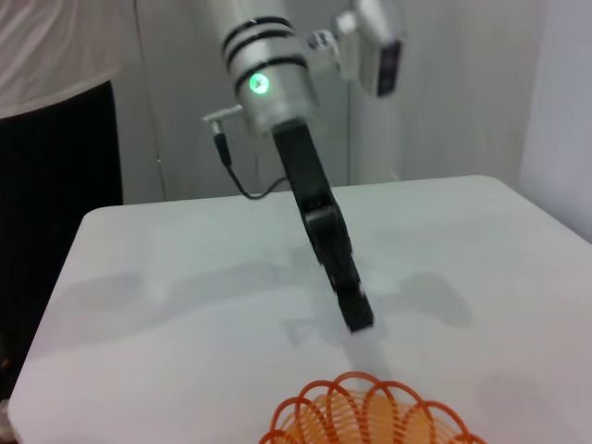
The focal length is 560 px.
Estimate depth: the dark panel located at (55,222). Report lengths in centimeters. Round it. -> 139 cm
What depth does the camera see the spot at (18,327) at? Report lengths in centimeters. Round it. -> 140 cm
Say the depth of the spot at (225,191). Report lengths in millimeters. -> 2368 mm
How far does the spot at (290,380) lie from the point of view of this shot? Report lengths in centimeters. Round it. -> 46 cm
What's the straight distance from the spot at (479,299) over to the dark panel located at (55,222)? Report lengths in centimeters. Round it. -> 114 cm
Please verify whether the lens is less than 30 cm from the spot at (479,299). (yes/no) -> no
